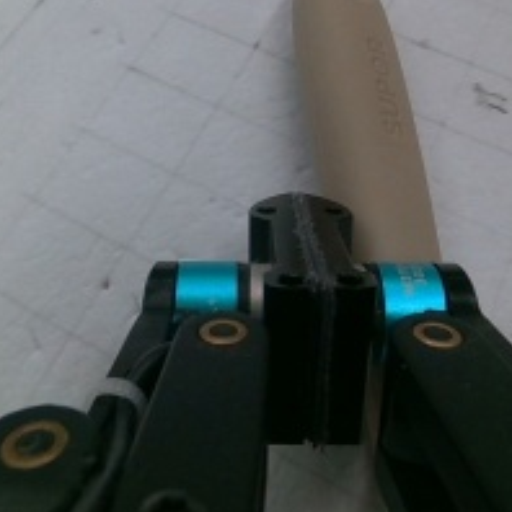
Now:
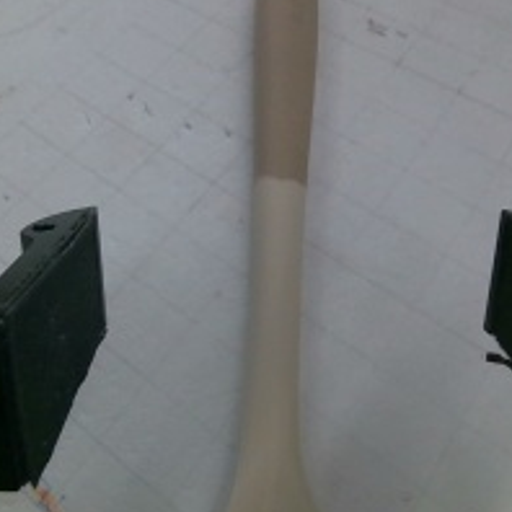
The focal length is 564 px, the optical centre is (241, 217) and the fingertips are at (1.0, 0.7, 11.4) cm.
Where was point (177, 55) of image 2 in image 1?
[172, 186]
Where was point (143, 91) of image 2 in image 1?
[127, 269]
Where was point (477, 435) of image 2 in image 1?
out of view
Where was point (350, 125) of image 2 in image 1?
[496, 296]
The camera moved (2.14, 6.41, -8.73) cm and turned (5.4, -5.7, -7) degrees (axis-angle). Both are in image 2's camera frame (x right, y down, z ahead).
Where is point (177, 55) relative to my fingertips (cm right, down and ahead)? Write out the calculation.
In image 1: (172, 186)
Lens distortion: small
Without the rotation = (172, 186) rotated by (-5.4, 5.7, 7) degrees = (229, 234)
Shift in y = 234 − 55 = 179 px
Pixels from centre = 234 − 217 = 17 px
Depth = (focal length × move down − pixels from centre × move ahead) / shift = (564 × 6.41 − 17 × (-8.73)) / 179 = (3615.24 − (-148.41)) / 179 = 3763.65 / 179 = 21.0 cm
Right of the camera = (x − centre x) × depth / focal length = (177 − 241) × 21.0 / 564 = -2.4 cm
Down from the camera = (y − centre y) × depth / focal length = (55 − 217) × 21.0 / 564 = -6.0 cm
Offset = (right, down, depth) − fingertips = (-2.4, -6.0, 21.0) − (1.0, 0.7, 11.4) = (-3.4, -6.7, 9.6) cm
If I closed now, would that point be between the fingertips? no
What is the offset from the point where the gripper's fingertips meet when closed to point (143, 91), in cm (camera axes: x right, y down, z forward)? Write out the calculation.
In image 1: (127, 269)
Lens distortion: small
Without the rotation = (127, 269) rotated by (-5.4, 5.7, 7) degrees = (175, 311)
Shift in y = 311 − 91 = 220 px
Pixels from centre = 311 − 217 = 94 px
Depth = (focal length × move down − pixels from centre × move ahead) / shift = (564 × 6.41 − 94 × (-8.73)) / 220 = (3615.24 − (-820.62)) / 220 = 4435.86 / 220 = 20.2 cm
Right of the camera = (x − centre x) × depth / focal length = (143 − 241) × 20.2 / 564 = -3.5 cm
Down from the camera = (y − centre y) × depth / focal length = (91 − 217) × 20.2 / 564 = -4.5 cm
Offset = (right, down, depth) − fingertips = (-3.5, -4.5, 20.2) − (1.0, 0.7, 11.4) = (-4.5, -5.2, 8.8) cm
If I closed now, would that point be between the fingertips? no
